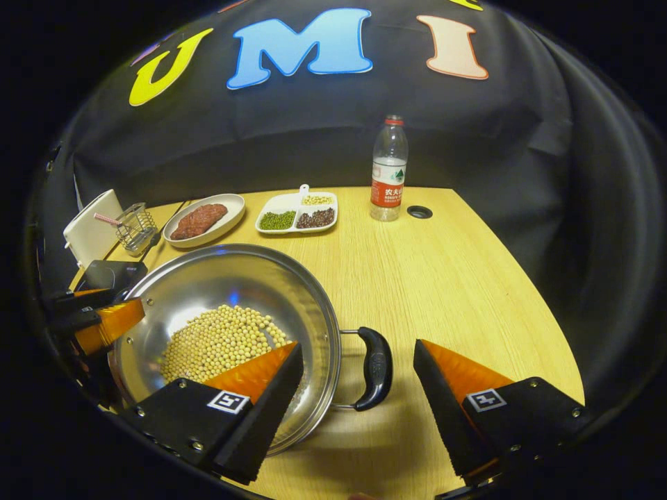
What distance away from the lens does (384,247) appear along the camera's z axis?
1.149 feet

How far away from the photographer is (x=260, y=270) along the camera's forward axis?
0.243m

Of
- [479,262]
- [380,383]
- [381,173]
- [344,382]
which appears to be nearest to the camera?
[380,383]

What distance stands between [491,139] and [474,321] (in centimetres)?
51.8

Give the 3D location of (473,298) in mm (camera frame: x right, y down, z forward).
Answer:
(181, 72, 243)

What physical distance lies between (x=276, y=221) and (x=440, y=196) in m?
0.392

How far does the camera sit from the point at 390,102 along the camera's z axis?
39.0 cm

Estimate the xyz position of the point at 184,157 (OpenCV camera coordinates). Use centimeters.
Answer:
(-43.7, -30.1, 48.4)

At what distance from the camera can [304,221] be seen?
406 mm

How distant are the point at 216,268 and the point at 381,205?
29.7 centimetres

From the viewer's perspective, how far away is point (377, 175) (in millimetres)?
365

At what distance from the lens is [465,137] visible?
0.417 m

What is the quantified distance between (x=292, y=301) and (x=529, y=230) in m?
0.683

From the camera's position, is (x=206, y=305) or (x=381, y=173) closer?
(x=206, y=305)

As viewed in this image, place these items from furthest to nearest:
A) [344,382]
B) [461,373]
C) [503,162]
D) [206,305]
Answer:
[503,162] → [206,305] → [344,382] → [461,373]

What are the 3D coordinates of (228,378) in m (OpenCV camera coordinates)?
(-0.058, 0.075, 0.089)

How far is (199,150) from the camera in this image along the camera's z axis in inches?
18.73

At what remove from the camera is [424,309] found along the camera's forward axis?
0.799ft

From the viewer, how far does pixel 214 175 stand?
0.533 metres

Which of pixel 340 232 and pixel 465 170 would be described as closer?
pixel 340 232

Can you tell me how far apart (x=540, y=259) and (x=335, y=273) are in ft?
2.153

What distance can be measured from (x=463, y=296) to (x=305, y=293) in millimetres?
201

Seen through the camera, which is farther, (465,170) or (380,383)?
(465,170)
